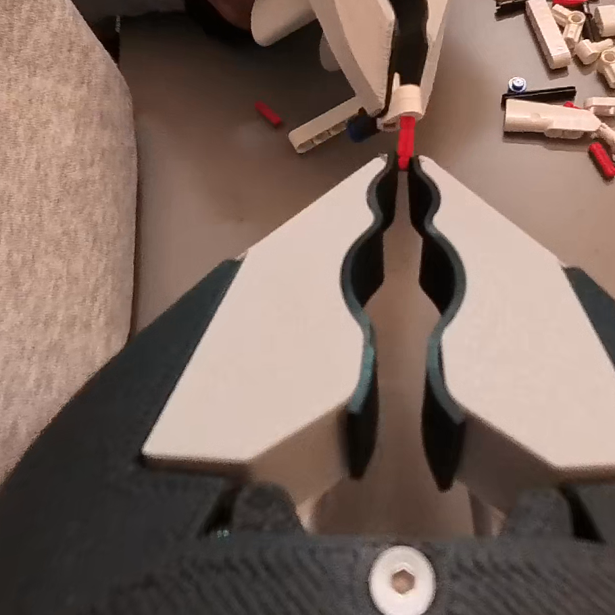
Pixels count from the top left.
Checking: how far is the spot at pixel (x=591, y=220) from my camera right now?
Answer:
approx. 19.1 cm
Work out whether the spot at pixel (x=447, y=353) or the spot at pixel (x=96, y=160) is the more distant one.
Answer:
the spot at pixel (x=96, y=160)
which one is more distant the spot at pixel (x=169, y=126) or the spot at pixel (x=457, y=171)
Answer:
the spot at pixel (x=169, y=126)
